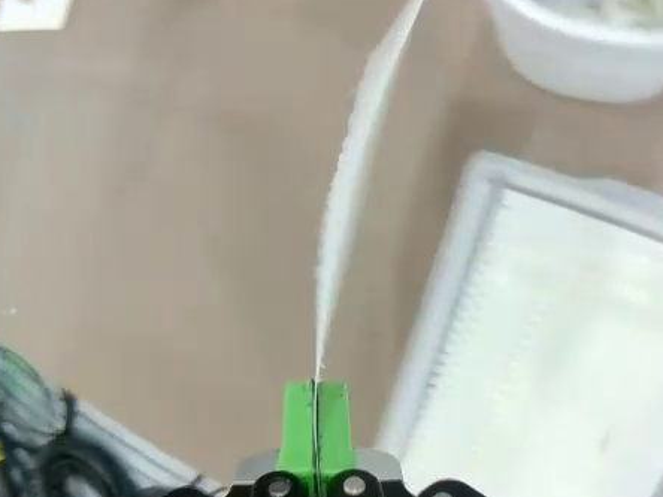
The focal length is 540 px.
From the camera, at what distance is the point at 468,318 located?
1.134 feet

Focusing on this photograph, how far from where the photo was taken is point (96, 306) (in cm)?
47.0

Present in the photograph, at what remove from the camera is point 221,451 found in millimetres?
431

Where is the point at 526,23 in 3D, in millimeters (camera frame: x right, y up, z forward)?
(83, 100, 214)

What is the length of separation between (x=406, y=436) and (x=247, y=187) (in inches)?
8.53

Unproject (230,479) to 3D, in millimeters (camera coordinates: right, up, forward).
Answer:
(-89, -196, 430)

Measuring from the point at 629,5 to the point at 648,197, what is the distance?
12.4 cm

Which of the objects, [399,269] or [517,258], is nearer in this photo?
[517,258]

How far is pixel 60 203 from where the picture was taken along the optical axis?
478 mm

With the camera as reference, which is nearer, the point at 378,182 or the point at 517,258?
the point at 517,258

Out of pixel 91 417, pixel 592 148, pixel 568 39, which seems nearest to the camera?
pixel 568 39

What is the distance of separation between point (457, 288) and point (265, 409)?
18.1 cm

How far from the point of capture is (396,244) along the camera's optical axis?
14.33 inches

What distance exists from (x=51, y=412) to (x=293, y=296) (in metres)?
0.549

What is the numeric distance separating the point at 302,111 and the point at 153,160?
0.139 meters

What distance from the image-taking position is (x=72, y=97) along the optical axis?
465mm

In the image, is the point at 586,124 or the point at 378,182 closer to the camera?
the point at 586,124

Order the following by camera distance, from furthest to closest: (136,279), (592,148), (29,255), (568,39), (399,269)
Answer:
(29,255) → (136,279) → (399,269) → (592,148) → (568,39)

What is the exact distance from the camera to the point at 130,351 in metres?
0.459

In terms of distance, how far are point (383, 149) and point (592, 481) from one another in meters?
0.273

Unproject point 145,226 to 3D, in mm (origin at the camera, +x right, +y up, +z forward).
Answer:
(-157, 21, 440)

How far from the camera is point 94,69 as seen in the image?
45.3 cm

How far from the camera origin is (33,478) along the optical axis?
0.727 metres
